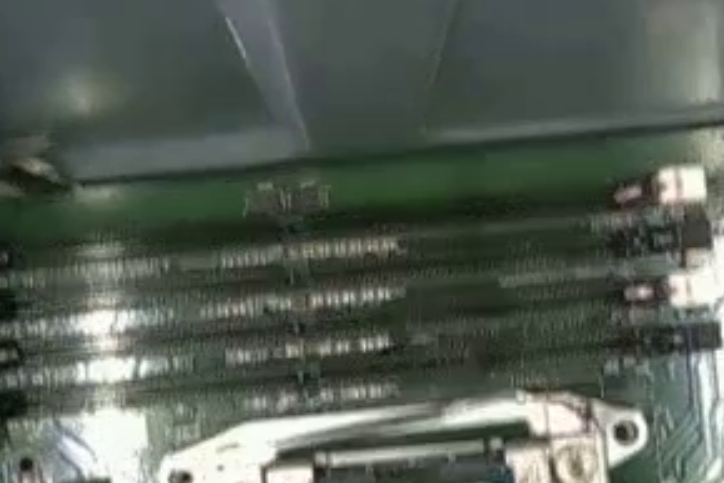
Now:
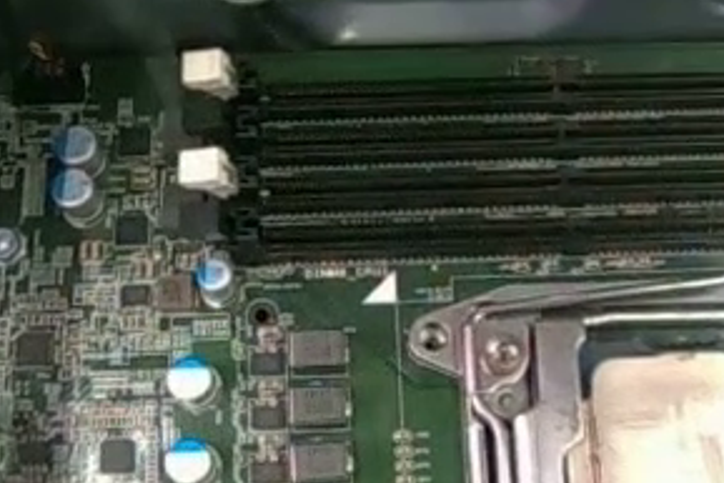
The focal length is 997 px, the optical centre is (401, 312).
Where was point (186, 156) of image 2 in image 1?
out of view
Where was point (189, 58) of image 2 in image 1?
out of view
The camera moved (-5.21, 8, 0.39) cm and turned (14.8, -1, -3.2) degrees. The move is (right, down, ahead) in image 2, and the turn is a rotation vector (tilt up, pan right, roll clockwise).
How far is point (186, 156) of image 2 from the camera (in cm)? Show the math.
Match in image 1: out of view, so can't triangulate
Depth by eye ≈ 18.1 cm
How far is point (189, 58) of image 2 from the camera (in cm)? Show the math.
Match in image 1: out of view, so can't triangulate
Depth by eye ≈ 18.7 cm
